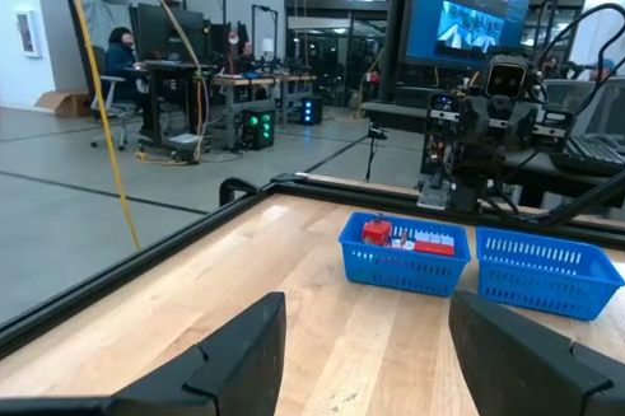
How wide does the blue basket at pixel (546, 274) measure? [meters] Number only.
0.140

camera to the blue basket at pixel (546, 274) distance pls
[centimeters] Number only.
43.0

